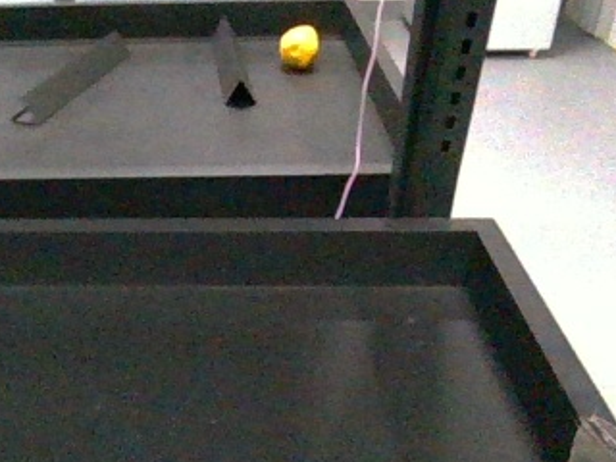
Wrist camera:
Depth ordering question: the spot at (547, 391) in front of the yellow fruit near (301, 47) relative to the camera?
Yes.

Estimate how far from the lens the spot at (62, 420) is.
63.5 cm.

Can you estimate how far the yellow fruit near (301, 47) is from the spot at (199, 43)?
25.0 cm.

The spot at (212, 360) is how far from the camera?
72.2 cm.

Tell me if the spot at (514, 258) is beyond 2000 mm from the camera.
No.

